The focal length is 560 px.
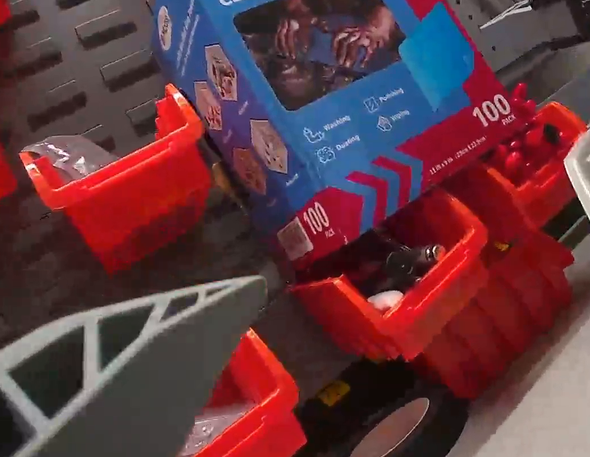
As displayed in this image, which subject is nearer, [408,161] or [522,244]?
[408,161]

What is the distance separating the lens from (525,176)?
0.391 metres

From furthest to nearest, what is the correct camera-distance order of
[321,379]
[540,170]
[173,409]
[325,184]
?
1. [321,379]
2. [540,170]
3. [325,184]
4. [173,409]

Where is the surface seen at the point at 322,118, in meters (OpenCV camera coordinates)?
(0.015, -0.068, 0.356)

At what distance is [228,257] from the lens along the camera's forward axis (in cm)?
52.1

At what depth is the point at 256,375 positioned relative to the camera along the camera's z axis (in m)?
0.355

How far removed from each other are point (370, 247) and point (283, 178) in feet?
0.270

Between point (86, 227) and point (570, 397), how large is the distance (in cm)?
31.1

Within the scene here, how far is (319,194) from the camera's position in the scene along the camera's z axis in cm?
35.1

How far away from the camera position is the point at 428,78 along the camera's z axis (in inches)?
15.06

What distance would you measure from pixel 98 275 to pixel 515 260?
347mm

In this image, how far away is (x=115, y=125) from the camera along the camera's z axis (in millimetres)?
526

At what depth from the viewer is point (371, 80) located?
369mm

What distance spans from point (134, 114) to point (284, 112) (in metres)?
0.228

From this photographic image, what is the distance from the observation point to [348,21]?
1.226 ft

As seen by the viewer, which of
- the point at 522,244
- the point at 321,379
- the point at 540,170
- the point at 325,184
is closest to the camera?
the point at 325,184

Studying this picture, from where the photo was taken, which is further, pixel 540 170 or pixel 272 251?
pixel 272 251

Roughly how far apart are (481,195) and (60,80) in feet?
1.286

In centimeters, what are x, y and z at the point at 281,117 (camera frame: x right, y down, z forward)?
(-1.1, -6.8, 35.1)

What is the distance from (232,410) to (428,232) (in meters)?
0.174

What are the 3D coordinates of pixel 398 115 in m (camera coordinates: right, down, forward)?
(0.067, -0.074, 0.368)

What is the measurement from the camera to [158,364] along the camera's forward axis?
3.57 inches

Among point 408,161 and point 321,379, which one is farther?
point 321,379
